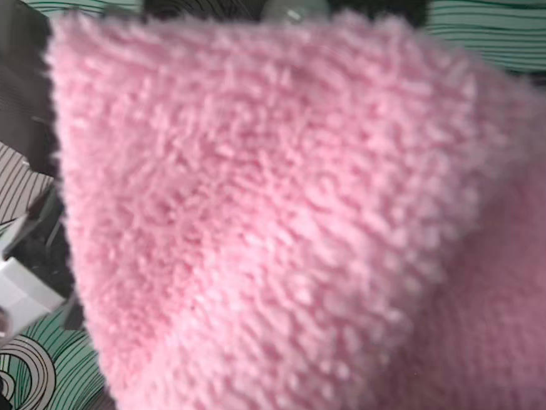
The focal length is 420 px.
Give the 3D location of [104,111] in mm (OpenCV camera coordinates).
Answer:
(-21, -11, 48)

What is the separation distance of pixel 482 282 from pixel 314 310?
0.078 feet

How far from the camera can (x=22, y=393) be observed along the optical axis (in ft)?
2.361

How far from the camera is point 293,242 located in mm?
54

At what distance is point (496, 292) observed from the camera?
0.064 m

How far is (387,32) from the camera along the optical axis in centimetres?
5.6

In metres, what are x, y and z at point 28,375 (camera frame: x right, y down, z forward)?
(-0.459, 0.303, 0.718)

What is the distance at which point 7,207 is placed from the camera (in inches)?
25.13

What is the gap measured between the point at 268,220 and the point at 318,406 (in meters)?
0.022

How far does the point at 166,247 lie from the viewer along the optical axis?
0.056 m

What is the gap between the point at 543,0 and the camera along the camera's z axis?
1.722ft

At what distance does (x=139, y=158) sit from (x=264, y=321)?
0.081ft

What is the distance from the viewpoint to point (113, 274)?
0.055 meters

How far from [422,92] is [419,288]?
0.070ft

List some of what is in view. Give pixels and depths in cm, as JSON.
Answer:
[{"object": "pink cloth", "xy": [344, 279], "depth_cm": 5.4}]
